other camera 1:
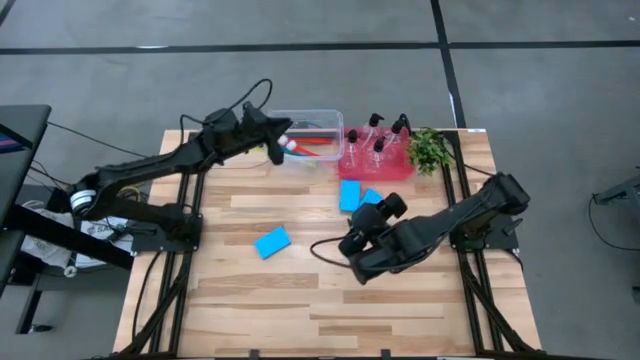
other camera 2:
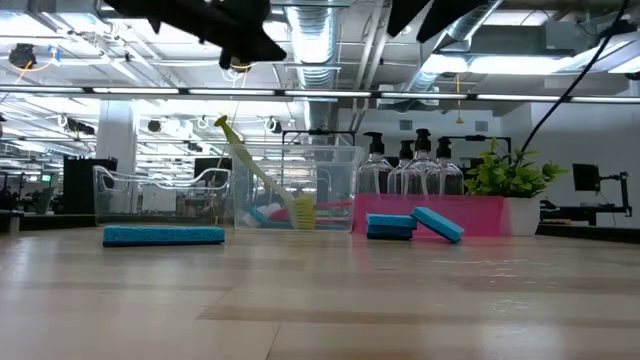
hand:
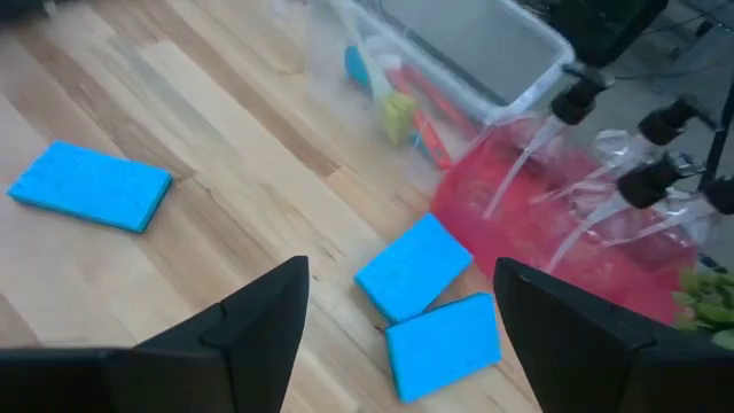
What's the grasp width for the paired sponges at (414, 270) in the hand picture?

0.063 m

